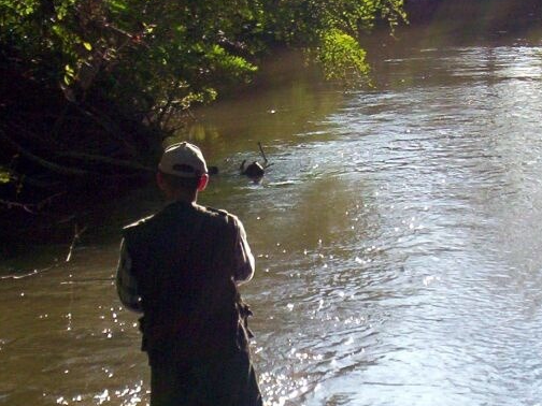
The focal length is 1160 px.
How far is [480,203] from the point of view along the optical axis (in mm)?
11440

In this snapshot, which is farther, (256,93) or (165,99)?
(256,93)

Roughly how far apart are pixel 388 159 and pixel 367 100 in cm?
448

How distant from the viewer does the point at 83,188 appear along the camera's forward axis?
41.5ft

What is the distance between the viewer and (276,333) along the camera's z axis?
8.09m

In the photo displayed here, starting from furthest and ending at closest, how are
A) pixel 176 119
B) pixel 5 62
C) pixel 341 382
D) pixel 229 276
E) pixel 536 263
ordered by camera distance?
pixel 176 119, pixel 5 62, pixel 536 263, pixel 341 382, pixel 229 276

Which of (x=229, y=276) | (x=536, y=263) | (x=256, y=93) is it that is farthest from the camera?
(x=256, y=93)

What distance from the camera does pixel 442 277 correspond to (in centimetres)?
919

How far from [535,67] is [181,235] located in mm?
15939

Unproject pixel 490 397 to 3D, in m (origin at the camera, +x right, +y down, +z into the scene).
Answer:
(1.29, 1.15, 6.82)

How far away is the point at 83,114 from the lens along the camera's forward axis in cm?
1220

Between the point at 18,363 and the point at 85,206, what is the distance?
4586mm

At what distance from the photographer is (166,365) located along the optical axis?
5.60 metres

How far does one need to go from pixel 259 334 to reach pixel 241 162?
5.91 m

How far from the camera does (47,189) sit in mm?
12382

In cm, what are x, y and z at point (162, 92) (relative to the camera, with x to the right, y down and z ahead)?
(-120, -122, 1284)

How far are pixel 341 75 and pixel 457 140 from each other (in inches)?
67.7

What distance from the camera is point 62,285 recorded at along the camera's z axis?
31.4 feet

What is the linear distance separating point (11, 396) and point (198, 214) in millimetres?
2472

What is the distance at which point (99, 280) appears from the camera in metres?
9.59

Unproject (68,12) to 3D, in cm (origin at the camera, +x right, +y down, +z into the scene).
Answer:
(-163, -154, 933)

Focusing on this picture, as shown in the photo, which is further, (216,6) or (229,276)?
(216,6)
